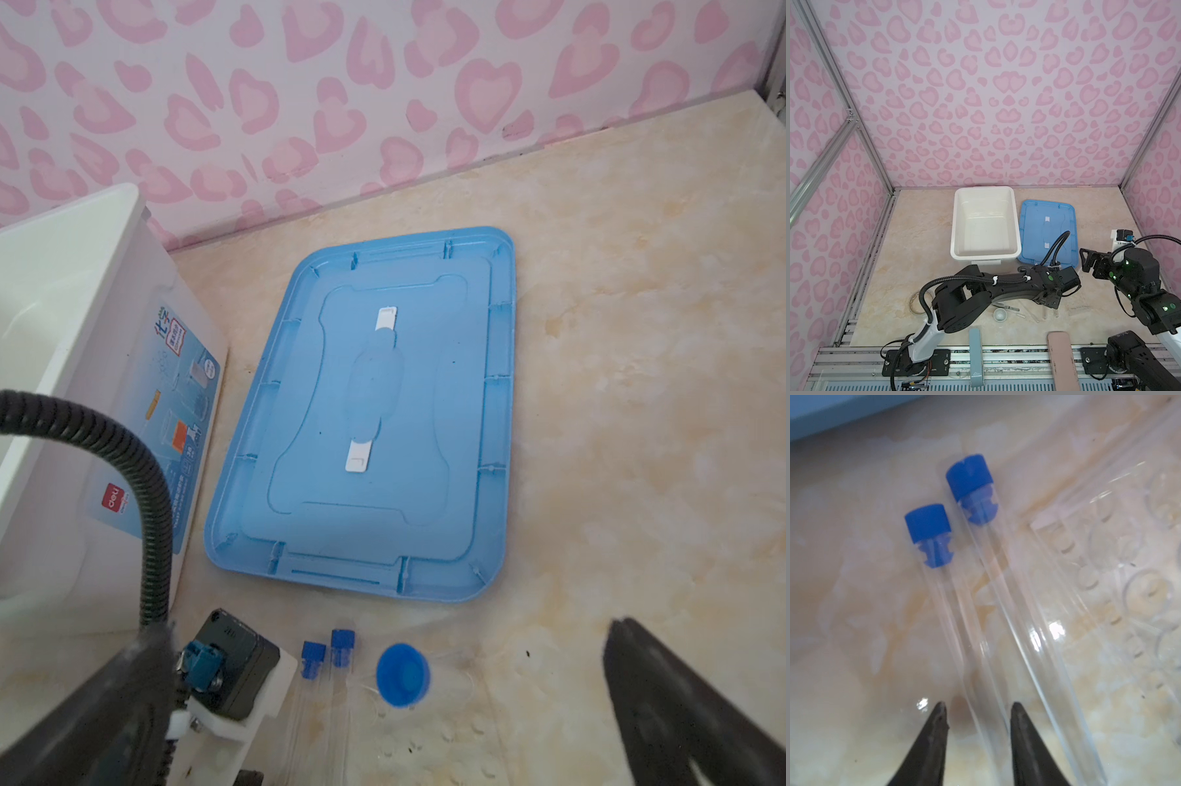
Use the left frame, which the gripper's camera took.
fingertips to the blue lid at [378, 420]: 28.5 centimeters.
